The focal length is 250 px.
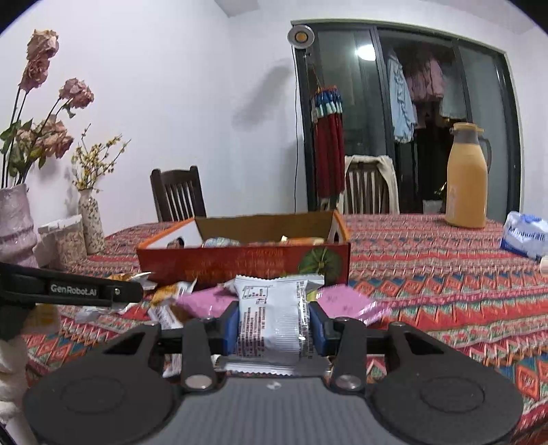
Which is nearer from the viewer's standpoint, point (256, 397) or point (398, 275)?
point (256, 397)

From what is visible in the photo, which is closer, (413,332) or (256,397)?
(256,397)

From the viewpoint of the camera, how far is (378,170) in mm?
1643

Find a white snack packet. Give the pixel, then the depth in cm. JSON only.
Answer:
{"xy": [272, 315], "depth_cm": 12.6}

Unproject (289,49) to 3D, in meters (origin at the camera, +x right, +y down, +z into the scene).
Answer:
(0.129, -1.726, 1.720)

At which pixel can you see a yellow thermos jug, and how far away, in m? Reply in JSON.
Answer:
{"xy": [468, 178], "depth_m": 0.545}

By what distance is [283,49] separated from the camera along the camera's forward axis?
1.727 meters

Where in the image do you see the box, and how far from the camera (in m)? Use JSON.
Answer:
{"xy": [240, 263], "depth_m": 0.343}

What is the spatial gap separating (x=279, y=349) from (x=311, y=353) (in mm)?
15

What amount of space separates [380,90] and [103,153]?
85.58 inches

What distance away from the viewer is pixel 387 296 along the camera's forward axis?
30.8cm

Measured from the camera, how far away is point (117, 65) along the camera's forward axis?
2.281 ft

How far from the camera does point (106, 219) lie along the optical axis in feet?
2.584

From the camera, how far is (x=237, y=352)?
0.372 ft

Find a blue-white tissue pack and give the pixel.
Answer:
(524,236)

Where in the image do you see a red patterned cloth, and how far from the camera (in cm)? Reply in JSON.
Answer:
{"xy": [445, 274], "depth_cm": 34.2}

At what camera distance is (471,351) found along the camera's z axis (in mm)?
180

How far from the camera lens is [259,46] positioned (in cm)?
173.9

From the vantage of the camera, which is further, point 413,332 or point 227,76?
point 227,76

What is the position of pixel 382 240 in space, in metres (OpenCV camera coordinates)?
(0.243, -0.016, 0.543)

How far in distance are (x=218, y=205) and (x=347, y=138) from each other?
4.081 ft

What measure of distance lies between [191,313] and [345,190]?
1.569 m
